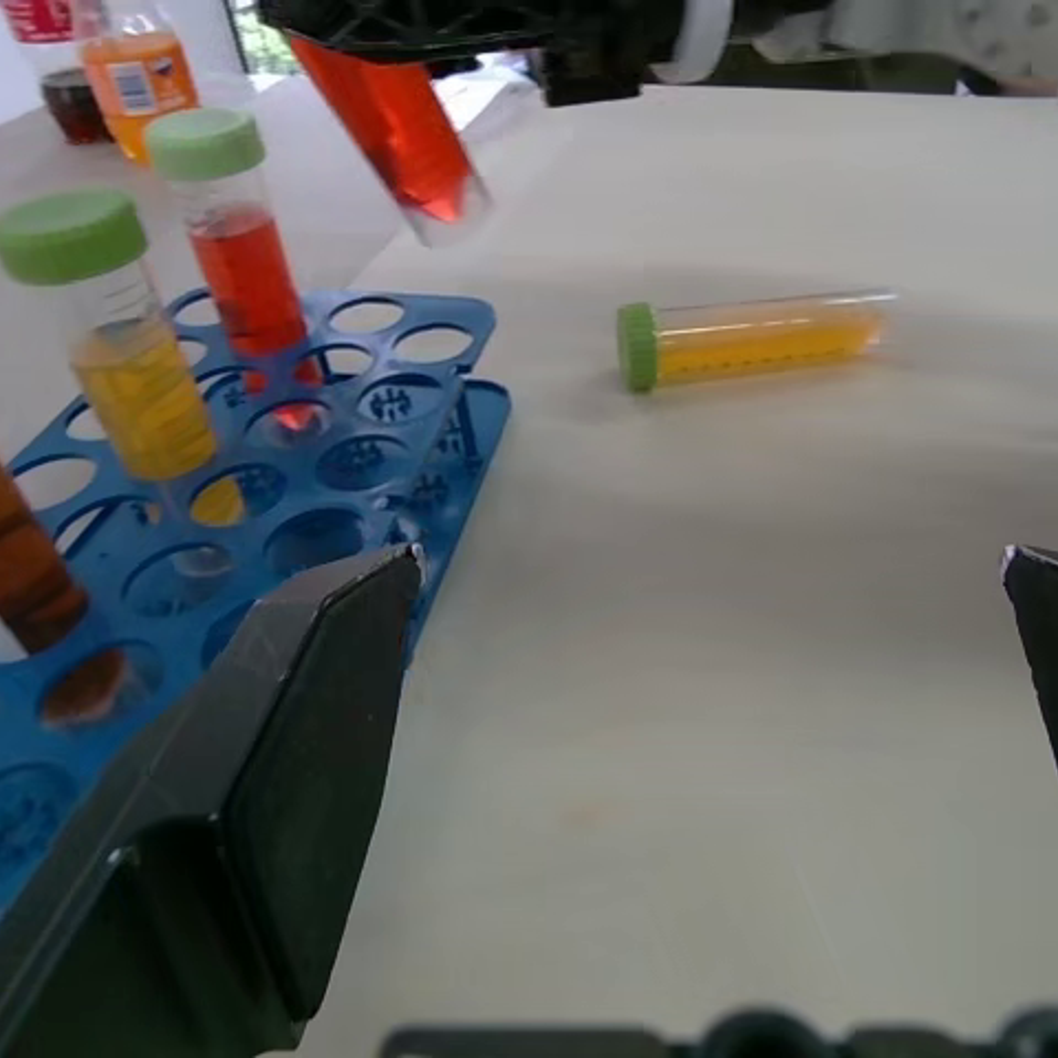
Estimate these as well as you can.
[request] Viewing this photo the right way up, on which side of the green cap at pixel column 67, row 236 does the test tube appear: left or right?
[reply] right
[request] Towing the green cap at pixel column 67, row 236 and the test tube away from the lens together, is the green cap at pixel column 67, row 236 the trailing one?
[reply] yes
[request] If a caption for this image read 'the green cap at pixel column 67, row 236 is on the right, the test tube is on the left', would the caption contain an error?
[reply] yes
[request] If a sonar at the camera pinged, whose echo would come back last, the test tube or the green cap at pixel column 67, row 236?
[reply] the test tube
